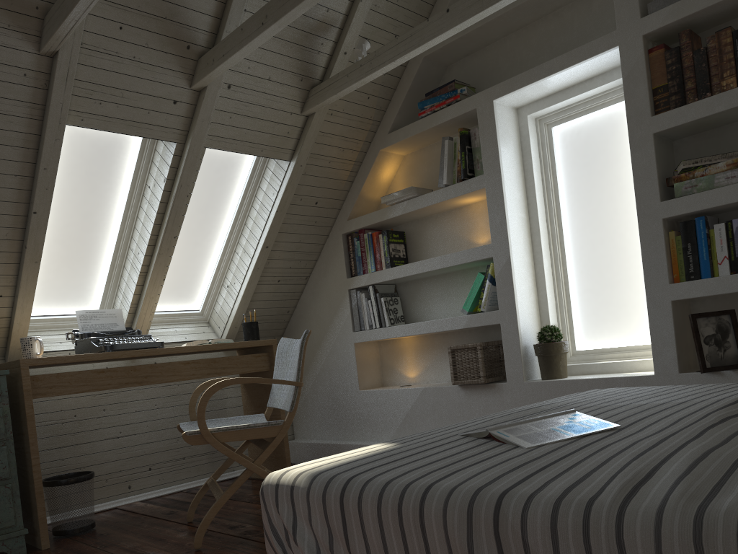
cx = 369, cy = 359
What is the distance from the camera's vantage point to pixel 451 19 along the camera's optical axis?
8.03 feet

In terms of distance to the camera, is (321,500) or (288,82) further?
(288,82)

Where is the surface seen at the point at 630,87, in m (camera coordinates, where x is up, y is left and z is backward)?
(1.08, -1.03, -2.51)

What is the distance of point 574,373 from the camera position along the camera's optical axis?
301 centimetres

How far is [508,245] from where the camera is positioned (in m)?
2.97

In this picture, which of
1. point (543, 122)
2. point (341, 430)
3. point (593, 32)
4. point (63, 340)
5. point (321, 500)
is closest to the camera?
point (321, 500)

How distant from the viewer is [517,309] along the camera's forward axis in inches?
117

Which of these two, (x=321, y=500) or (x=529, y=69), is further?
(x=529, y=69)

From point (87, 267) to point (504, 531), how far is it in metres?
3.06

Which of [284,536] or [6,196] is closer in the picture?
[284,536]

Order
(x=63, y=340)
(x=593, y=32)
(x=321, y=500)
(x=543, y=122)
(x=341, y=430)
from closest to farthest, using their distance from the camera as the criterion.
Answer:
1. (x=321, y=500)
2. (x=593, y=32)
3. (x=543, y=122)
4. (x=63, y=340)
5. (x=341, y=430)

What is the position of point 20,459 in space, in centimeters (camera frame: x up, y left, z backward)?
(-43, 152, -276)

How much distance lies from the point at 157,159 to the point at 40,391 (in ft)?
3.88

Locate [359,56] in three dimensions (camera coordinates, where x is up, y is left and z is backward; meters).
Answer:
(1.38, 0.04, -2.88)

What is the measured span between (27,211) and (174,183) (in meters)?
0.64

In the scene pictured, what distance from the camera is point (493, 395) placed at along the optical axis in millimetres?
3100

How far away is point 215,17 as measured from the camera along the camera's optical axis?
2.57 meters

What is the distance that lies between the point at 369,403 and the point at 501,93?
5.90ft

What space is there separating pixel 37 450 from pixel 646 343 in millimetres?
2719

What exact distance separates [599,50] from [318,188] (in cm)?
158

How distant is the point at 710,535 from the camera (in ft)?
2.22

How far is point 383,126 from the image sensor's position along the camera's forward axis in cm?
346

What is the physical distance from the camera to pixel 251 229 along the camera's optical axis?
141 inches
